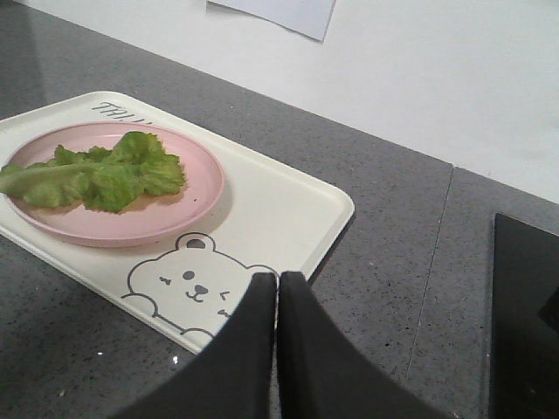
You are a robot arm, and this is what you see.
Is a black panel in the frame? Return a boolean.

true

In the actual world, point <108, 118> is how far from point <445, 394>? I need it in centimetres. No need to be exact. Say it as you would aloud.

forty-eight centimetres

how far is it point <437, 291> to point <353, 278>
I need it in centimetres. No need to be exact. Say it as you would aloud.

nine centimetres

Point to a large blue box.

not in view

